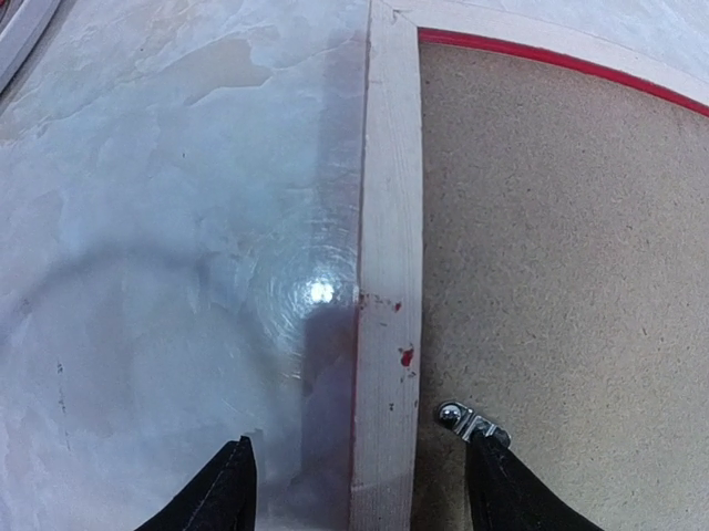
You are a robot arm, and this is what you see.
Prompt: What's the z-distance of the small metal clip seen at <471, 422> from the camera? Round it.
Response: Somewhere near 10 cm.

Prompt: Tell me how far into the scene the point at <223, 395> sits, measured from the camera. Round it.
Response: I'd estimate 11 cm.

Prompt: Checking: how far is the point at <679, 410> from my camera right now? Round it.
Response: Looks like 10 cm.

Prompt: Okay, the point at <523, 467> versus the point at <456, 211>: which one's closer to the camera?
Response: The closer one is the point at <523, 467>.

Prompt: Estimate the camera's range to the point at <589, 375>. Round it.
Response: Looks like 10 cm.

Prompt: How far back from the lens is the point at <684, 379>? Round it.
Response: I'd say 10 cm.

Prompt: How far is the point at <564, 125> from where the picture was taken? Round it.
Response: Roughly 11 cm from the viewpoint.

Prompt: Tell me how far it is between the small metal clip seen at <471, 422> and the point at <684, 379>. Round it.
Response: Straight line: 9 cm.

